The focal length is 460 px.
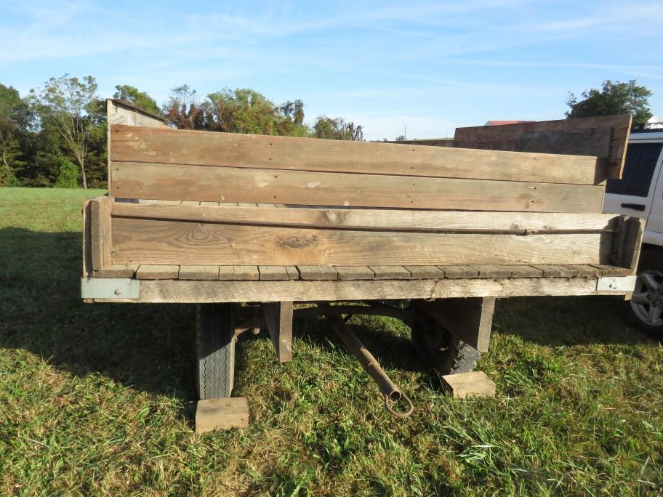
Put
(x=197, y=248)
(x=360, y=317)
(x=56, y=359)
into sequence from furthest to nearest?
(x=360, y=317), (x=56, y=359), (x=197, y=248)

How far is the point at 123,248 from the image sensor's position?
2098 mm

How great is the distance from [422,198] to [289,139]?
2.54 ft

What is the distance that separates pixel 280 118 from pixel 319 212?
3950 centimetres

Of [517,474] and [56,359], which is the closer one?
[517,474]

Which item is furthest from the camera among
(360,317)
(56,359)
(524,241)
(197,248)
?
(360,317)

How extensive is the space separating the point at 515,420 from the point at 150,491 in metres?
2.19

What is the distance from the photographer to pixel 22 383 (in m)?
3.21

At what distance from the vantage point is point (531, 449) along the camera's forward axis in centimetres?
267

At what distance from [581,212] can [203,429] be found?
2.55m

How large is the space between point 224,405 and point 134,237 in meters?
1.28

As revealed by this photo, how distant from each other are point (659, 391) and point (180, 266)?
3548mm

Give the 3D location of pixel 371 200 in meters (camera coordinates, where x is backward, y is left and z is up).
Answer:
(-2.38, -0.21, 0.25)

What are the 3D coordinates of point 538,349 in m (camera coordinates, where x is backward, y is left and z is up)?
(-4.23, -1.86, -0.91)

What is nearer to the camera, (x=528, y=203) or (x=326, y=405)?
(x=528, y=203)

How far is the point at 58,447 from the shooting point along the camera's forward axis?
2.54m

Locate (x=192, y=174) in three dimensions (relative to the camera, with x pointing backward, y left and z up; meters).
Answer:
(-2.14, 0.65, 0.35)

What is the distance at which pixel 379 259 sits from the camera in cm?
237

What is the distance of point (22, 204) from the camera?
49.0 feet

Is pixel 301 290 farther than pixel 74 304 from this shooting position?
No

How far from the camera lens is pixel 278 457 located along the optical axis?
2.60 metres

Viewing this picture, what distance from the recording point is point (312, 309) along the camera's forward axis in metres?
3.39

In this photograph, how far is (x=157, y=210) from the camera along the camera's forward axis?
2.05 metres
